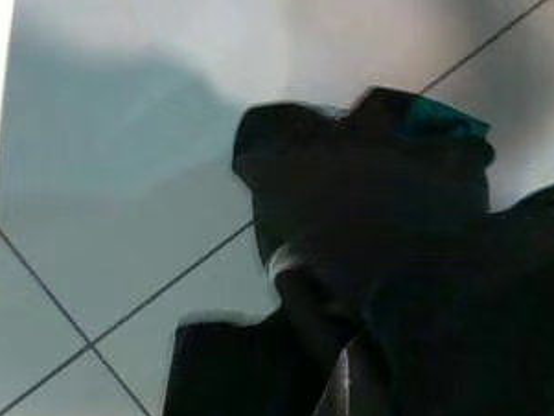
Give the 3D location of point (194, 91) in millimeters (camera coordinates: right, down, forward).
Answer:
(-68, -97, 643)

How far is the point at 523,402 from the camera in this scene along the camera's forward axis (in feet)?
0.295

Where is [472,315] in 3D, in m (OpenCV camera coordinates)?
(0.027, 0.015, 0.099)

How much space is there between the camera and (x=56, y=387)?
632 mm

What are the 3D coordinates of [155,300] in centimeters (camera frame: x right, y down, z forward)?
(-10.1, 7.9, 64.3)

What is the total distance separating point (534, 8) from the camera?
0.669m

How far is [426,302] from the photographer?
10.3 cm

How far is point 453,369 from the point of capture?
94 millimetres

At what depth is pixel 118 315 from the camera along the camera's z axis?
25.35 inches

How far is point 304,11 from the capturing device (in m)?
0.652

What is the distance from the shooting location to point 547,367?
9.2cm

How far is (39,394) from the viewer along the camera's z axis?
0.633 meters

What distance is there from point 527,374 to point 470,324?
0.034ft
